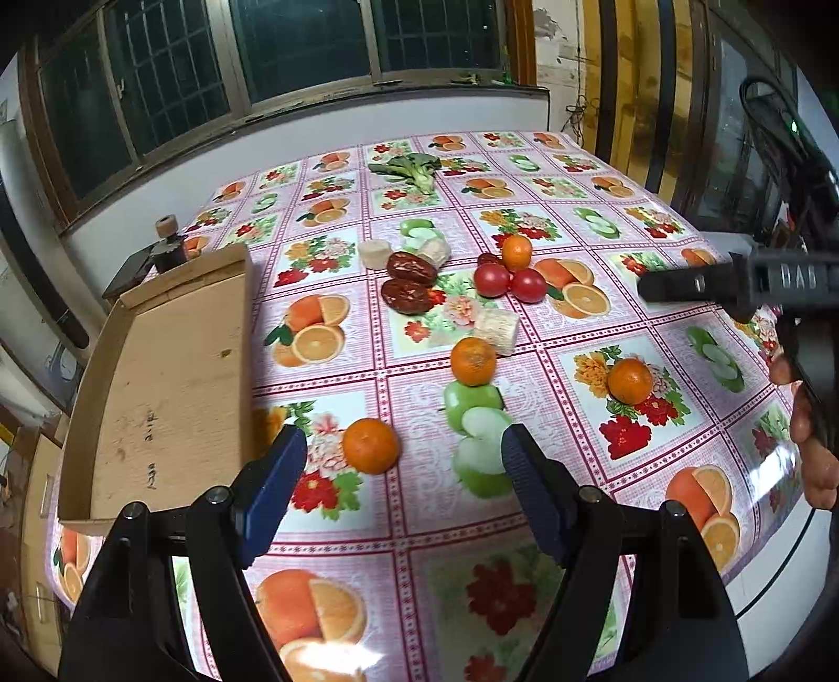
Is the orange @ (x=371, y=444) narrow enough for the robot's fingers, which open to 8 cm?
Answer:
yes
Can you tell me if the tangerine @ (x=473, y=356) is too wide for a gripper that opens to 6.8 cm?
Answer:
no
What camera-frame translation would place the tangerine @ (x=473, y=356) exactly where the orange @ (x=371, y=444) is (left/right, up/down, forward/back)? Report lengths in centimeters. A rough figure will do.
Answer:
6 to the left, 5 down, 3 back
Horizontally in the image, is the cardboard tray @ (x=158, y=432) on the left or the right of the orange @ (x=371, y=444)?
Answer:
left
